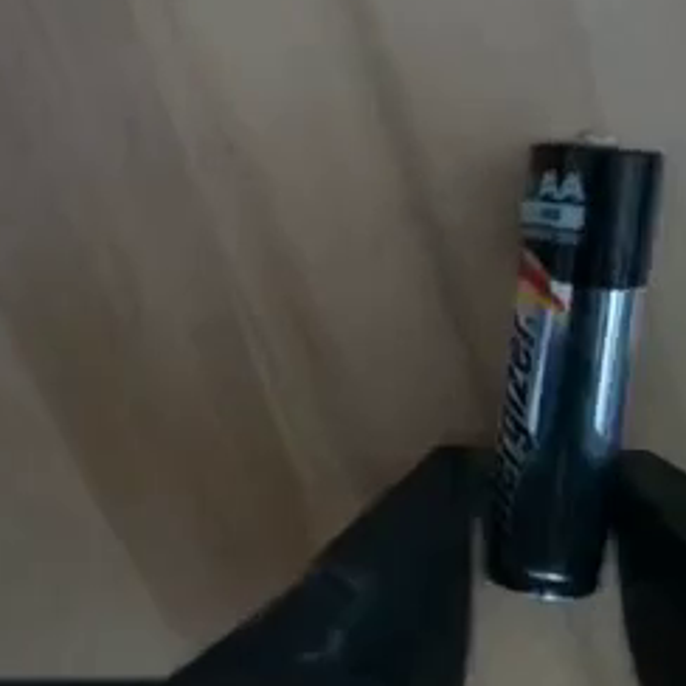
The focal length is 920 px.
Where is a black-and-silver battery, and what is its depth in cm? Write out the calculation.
Position in the image: (566, 369)
Edge pixels: (545, 594), (596, 144)
Size in pixels = √((596 − 545)² + (594 − 144)²) = 453 px
Physical size ≈ 4.5 cm
Distance = focal length × physical size / size in pixels = 920 × 4.5 / 453 = 9.1 cm
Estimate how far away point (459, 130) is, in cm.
9.8
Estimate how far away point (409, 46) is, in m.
0.096
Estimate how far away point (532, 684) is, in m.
0.111
